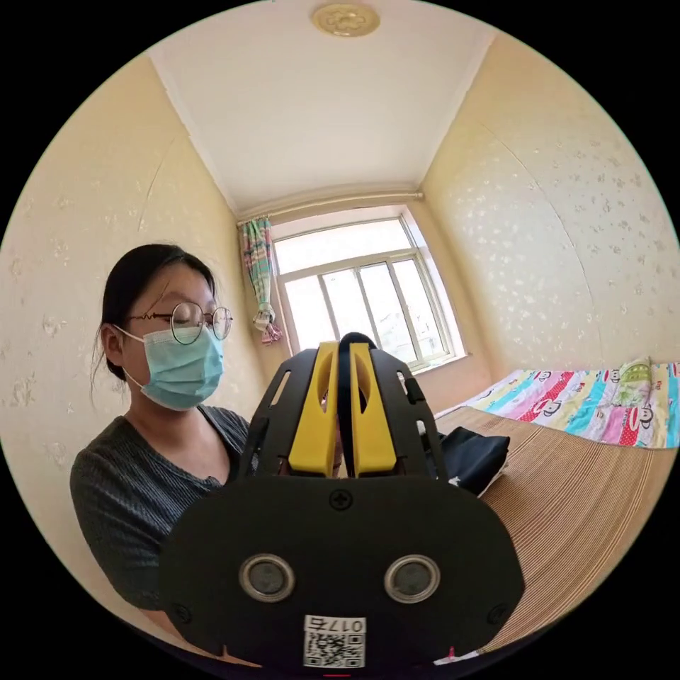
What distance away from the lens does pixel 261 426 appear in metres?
0.070

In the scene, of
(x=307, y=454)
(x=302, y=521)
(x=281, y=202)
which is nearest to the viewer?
(x=302, y=521)

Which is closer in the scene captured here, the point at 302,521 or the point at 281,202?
the point at 302,521

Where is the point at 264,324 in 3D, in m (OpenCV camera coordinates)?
(-0.916, -0.299, 2.339)

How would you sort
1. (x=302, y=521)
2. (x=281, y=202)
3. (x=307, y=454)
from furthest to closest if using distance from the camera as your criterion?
(x=281, y=202)
(x=307, y=454)
(x=302, y=521)

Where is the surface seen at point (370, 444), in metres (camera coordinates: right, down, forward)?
(0.011, 0.034, 0.065)

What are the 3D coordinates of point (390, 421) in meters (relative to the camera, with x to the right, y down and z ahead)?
(0.020, 0.028, 0.071)

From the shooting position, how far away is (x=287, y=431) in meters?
0.069

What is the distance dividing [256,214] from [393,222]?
221.4cm

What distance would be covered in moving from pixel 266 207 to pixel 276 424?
343.1 cm

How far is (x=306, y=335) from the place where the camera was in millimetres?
2636

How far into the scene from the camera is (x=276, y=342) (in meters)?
2.471

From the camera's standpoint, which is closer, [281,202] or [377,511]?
[377,511]

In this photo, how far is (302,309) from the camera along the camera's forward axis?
8.771ft

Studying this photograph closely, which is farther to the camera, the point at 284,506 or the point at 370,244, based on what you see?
the point at 370,244

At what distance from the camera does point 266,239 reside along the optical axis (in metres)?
2.415

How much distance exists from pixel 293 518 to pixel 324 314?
2.697 metres

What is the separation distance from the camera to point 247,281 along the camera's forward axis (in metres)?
2.460

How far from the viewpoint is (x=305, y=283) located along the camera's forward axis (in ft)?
8.903

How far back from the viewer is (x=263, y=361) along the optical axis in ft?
8.061

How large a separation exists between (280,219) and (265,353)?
197.4cm

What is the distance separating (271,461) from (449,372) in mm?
2781
